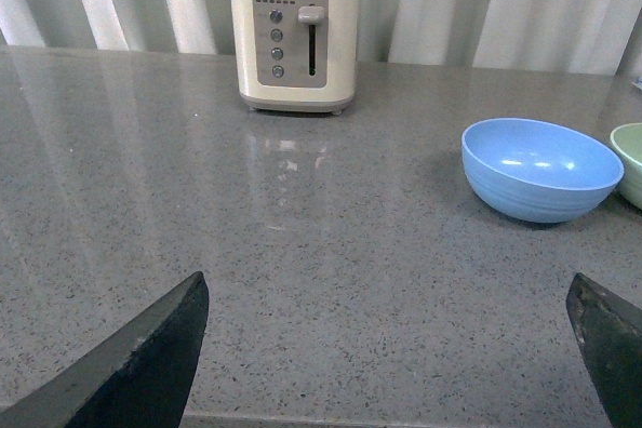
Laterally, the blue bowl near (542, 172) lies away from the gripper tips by 7.4 inches to the right.
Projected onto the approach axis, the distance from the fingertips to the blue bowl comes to 12.0 inches.
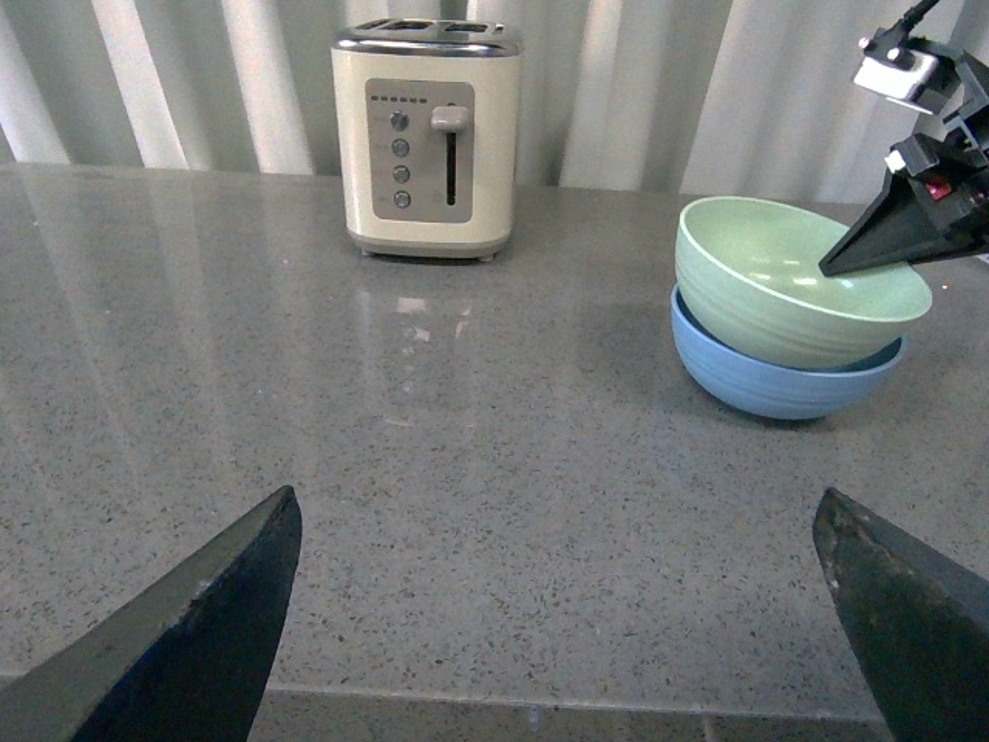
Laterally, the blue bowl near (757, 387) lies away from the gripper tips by 5.4 inches to the right.
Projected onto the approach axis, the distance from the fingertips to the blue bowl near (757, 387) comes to 8.5 inches.
